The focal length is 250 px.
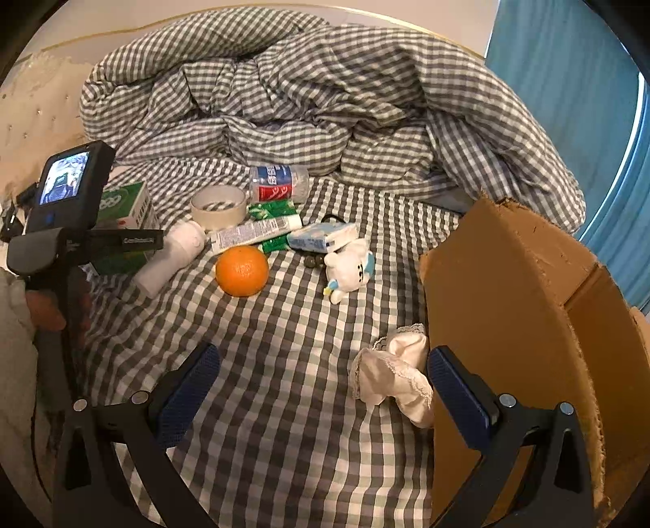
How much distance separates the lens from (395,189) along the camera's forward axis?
1.415ft

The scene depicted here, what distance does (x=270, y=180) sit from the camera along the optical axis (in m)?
0.339

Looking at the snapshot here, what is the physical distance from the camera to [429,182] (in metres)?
0.417

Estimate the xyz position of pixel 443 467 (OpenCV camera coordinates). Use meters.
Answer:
(0.075, 0.123, 0.109)

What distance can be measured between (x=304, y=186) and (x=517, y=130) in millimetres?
334

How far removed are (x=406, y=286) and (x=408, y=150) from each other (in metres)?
0.267

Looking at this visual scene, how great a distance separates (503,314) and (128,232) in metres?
0.287

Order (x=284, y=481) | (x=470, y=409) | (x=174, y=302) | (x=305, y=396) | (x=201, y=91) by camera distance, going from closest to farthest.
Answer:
(x=470, y=409)
(x=284, y=481)
(x=305, y=396)
(x=174, y=302)
(x=201, y=91)

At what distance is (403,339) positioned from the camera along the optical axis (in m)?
0.197

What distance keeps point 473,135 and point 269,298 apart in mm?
390

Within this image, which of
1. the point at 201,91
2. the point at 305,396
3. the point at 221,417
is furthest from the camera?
the point at 201,91

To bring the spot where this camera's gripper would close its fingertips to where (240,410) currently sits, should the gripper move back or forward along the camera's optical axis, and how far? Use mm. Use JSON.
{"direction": "forward", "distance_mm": 34}

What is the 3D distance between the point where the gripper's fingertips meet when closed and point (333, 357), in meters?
0.097

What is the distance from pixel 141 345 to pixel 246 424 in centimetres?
12.2

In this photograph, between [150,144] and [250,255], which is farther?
[150,144]

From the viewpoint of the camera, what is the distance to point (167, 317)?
8.16 inches

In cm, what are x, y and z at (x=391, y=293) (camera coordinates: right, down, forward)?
(7.5, 2.4, 28.0)

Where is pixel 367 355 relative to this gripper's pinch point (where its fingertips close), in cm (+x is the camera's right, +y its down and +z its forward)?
(3.2, 2.9, 5.8)

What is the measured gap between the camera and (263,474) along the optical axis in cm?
13.0

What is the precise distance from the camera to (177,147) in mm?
412

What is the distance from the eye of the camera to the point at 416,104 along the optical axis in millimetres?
374

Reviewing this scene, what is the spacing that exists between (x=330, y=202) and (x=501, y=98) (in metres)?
0.328

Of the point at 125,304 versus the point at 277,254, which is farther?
the point at 277,254

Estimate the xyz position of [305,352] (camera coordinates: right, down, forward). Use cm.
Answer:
(-1.7, 7.1, 21.6)

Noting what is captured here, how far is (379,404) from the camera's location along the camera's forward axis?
190mm

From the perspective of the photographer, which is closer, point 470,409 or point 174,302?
point 470,409

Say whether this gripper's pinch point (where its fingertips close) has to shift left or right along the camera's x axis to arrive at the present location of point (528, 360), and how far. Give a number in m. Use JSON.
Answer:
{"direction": "right", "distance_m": 0.105}
